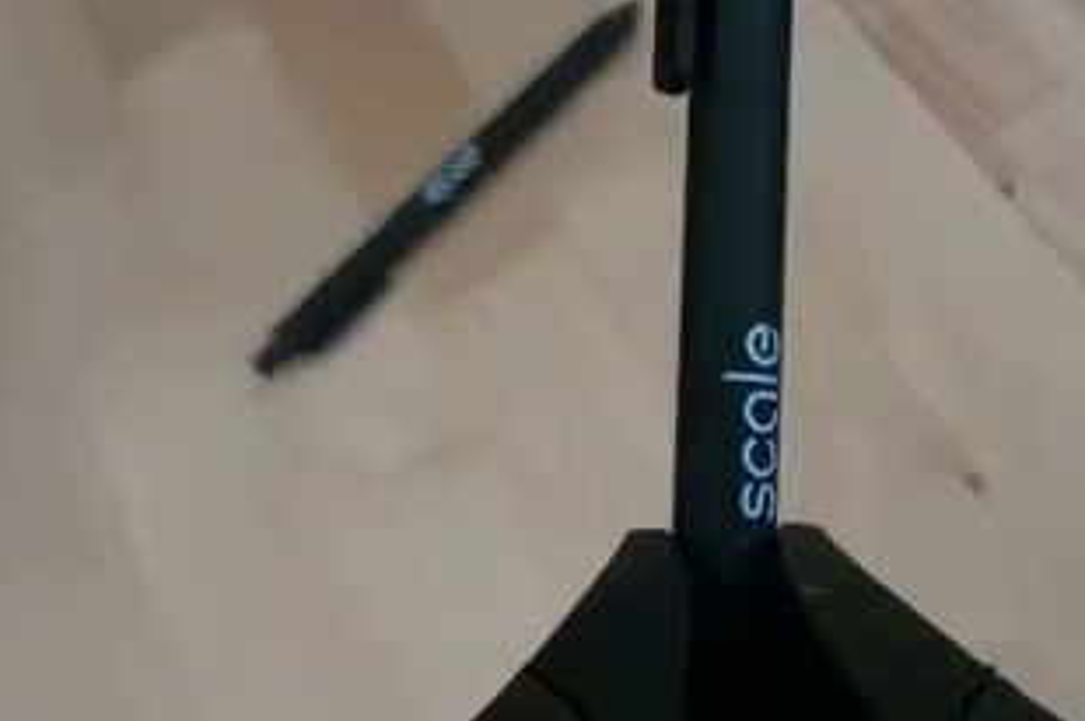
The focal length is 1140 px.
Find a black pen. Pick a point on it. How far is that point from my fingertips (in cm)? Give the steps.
Where the fingertips would meet: pixel (724, 584), depth ≈ 11.0 cm
Black pen: pixel (334, 306), depth ≈ 30.1 cm
Forward = object depth - fingertip depth = 30.1 - 11.0 = 19.1 cm
Right of the fingertips ≈ -8.6 cm
Down from the fingertips ≈ -4.0 cm
Total distance = sqrt(forward^2 + right^2 + down^2) = sqrt(19.1^2 + (-8.6)^2 + (-4.0)^2) = 21.3 cm
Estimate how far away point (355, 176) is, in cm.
32.1
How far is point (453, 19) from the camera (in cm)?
33.4
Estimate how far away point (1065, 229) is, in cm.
27.4
